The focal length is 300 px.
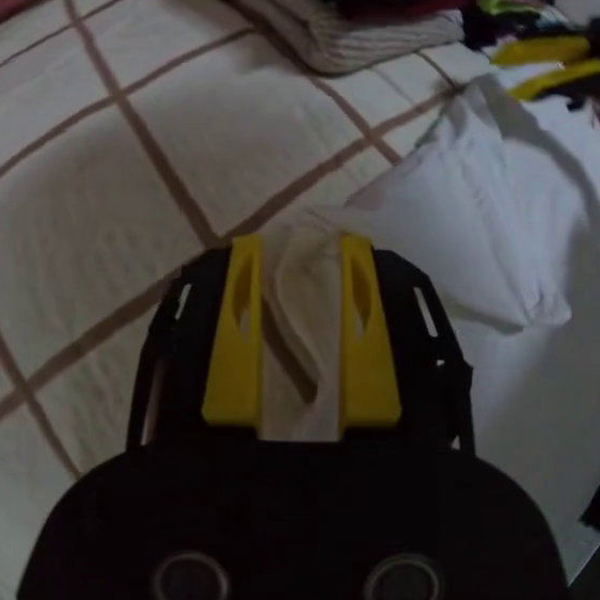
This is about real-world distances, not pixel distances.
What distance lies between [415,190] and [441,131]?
8.4 centimetres

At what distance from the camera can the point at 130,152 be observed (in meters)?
0.203

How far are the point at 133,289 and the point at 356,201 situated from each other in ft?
0.590

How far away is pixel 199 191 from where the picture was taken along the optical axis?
0.208m

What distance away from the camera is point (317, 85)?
25.1 cm

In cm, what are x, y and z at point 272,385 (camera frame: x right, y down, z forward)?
(-1.8, 5.7, 19.8)

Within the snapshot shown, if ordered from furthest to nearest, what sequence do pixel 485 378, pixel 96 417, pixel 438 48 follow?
pixel 438 48 > pixel 485 378 > pixel 96 417

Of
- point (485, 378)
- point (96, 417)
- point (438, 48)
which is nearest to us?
point (96, 417)

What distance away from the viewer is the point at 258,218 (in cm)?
21.4

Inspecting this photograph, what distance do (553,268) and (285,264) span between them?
296 millimetres

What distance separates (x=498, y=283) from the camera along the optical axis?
242 millimetres

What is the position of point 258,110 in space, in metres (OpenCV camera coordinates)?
(-0.036, -0.168, 0.231)

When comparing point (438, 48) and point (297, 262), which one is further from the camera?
point (438, 48)

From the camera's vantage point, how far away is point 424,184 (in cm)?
23.9

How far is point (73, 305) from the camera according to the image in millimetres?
179

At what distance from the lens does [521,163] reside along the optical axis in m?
0.280

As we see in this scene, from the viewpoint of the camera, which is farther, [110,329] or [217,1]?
[217,1]

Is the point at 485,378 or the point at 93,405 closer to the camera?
the point at 93,405

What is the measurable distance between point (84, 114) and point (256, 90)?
0.170m

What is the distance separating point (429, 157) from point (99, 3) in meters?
0.466

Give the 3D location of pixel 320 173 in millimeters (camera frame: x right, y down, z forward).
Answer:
(18, -103, 231)

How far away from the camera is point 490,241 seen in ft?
0.811

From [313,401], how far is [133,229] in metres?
0.176
